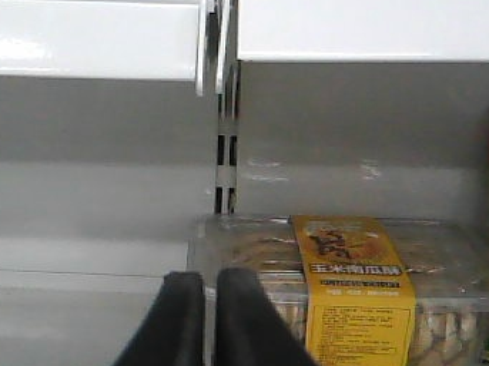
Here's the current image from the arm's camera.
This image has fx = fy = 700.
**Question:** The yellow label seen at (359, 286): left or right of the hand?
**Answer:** Right.

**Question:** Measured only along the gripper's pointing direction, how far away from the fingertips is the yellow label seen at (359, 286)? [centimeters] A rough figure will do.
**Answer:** About 32 cm.

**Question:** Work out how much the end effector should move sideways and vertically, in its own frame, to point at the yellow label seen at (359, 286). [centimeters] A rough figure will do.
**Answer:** Right by 11 cm, down by 19 cm.

